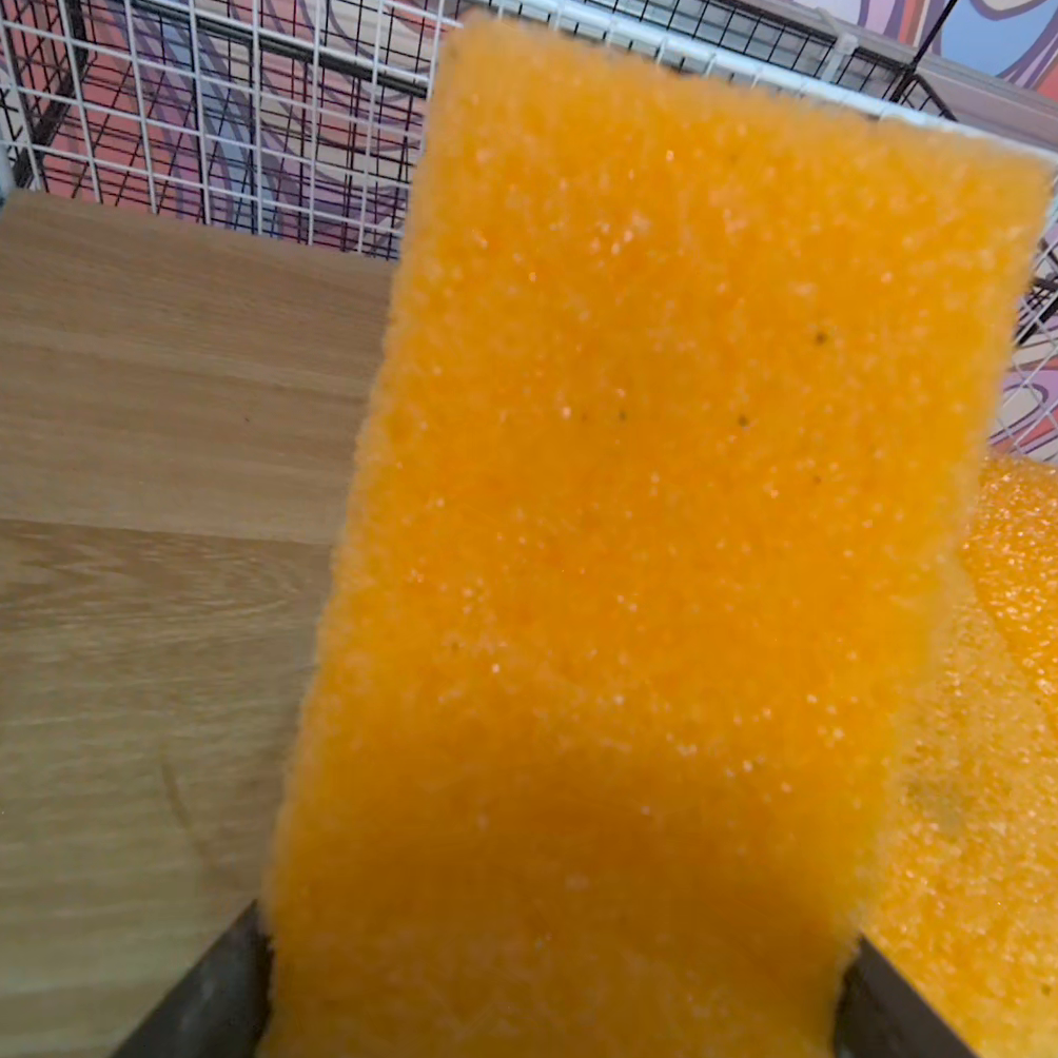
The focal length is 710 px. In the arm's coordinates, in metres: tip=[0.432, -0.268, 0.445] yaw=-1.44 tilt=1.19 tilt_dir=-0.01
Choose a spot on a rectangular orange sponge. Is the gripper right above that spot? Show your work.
Rectangular orange sponge: at (1019, 924)
Spot straight below the gripper: (496, 978)
Offset right in the picture ≈ 0.085 m
Offset up in the picture ≈ 0.007 m
Picture right, in the arm's axes = (cos(yaw), sin(yaw)) = (cos(-1.44), sin(-1.44)) = (0.130, -0.991)
Picture up, in the arm's axes = (-sin(yaw), cos(yaw)) = (0.991, 0.130)
Move = offset right × picture right + offset up × picture up = 0.085 × (0.130, -0.991) + 0.007 × (0.991, 0.130) = (0.018, -0.083) m
New position = tip + move = (0.432, -0.268) + (0.018, -0.083) = (0.450, -0.351) m
Distance to move = √(0.018² + (-0.083)²) = 0.085 m
Lined up (within 0.02 m)? 0.085 ≥ 0.02, so no
